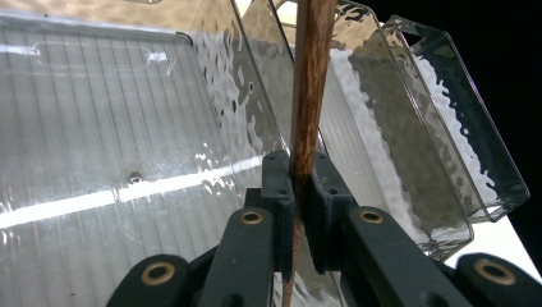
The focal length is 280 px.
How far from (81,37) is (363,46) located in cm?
30.7

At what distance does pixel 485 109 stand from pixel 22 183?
1.682 ft

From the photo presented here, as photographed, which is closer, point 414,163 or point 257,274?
point 257,274

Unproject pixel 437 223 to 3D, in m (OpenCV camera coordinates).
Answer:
(0.167, 0.069, 0.275)

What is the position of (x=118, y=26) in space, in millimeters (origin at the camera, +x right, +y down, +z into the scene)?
(-123, -103, 223)

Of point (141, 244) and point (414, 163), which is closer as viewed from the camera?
point (141, 244)

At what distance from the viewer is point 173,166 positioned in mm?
207

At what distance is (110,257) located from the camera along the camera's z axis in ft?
0.55

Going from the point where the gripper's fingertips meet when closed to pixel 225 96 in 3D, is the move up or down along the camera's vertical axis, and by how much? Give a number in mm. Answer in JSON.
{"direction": "up", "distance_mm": 53}

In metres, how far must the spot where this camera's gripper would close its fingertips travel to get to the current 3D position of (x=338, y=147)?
0.21

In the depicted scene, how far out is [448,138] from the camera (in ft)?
0.99

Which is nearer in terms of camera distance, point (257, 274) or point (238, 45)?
point (257, 274)

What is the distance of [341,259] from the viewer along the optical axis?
78 mm

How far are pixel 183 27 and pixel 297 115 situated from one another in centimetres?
21.6

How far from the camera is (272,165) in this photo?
9.9 cm

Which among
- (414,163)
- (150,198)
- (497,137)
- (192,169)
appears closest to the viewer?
(150,198)

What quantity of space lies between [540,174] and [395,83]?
1.621ft

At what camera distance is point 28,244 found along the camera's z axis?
0.15 metres

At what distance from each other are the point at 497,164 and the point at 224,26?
0.40 m

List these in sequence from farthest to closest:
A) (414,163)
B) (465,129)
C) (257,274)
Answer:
(465,129) → (414,163) → (257,274)

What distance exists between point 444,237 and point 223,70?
0.26m

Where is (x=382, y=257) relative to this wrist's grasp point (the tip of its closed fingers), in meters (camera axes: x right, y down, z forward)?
(0.013, 0.014, -0.058)

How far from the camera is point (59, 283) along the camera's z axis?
0.15m

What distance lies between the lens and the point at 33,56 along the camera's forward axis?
18.5cm

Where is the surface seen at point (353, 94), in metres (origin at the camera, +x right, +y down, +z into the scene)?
(0.105, -0.076, 0.354)

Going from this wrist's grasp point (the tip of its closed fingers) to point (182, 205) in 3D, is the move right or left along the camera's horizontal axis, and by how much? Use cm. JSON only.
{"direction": "left", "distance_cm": 7.4}

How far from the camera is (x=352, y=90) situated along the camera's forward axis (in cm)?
35.6
